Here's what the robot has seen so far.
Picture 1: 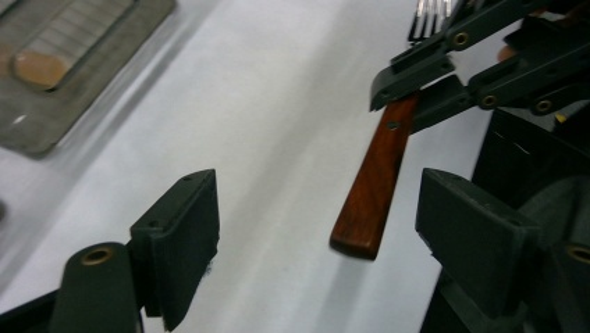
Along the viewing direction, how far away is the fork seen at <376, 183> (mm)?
approx. 115 mm

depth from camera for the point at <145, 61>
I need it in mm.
approx. 209 mm

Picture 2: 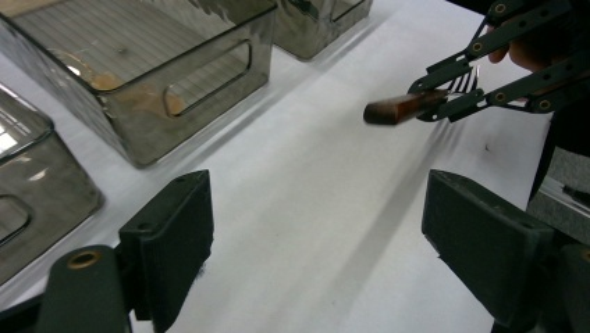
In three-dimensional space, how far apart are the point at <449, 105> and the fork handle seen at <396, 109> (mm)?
approx. 64 mm

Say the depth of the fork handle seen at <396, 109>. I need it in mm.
approx. 146 mm

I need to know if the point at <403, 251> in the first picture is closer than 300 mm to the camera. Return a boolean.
true

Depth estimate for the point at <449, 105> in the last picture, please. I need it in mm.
approx. 187 mm

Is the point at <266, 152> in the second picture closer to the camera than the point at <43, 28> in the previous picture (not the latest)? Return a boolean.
false

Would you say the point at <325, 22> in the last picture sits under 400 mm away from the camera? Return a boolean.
true

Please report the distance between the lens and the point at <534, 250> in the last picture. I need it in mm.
approx. 62 mm

